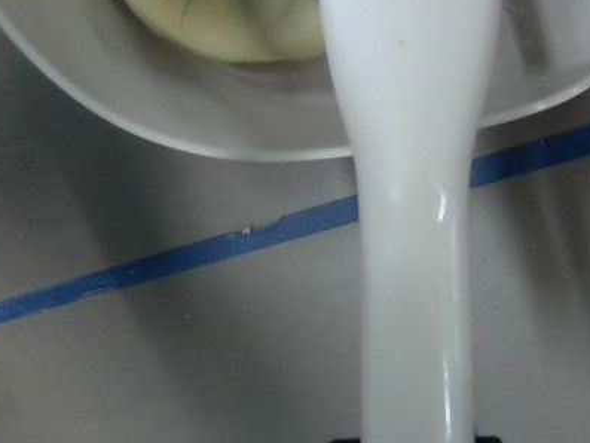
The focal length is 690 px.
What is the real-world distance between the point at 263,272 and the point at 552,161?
0.115 metres

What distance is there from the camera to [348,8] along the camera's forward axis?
5.45 inches

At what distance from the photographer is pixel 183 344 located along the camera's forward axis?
0.290m

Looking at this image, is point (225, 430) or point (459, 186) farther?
point (225, 430)

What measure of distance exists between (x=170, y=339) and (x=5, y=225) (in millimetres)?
85

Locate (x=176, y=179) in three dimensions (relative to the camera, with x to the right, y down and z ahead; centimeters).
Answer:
(-4.5, -1.6, 27.0)

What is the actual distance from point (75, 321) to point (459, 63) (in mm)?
225

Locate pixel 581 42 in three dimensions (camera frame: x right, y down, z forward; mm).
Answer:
(87, -55, 204)

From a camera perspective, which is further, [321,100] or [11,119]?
[11,119]

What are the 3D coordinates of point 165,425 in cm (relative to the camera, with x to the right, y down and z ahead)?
(-5.6, 8.9, 30.5)

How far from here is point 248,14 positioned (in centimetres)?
22.0

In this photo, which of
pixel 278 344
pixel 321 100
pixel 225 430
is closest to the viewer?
pixel 321 100

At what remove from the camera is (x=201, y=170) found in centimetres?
26.6

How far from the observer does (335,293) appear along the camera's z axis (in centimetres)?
26.1

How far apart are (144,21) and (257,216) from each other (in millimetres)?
79

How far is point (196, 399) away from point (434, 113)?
19.9 centimetres

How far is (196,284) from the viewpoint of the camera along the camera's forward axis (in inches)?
11.04

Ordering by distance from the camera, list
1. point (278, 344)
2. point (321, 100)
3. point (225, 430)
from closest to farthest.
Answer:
point (321, 100) → point (278, 344) → point (225, 430)

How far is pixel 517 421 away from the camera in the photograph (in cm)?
25.1

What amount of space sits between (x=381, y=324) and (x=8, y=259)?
21.9cm

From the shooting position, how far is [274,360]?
0.278m

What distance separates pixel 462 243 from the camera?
5.47 inches

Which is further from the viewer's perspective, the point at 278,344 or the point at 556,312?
the point at 278,344
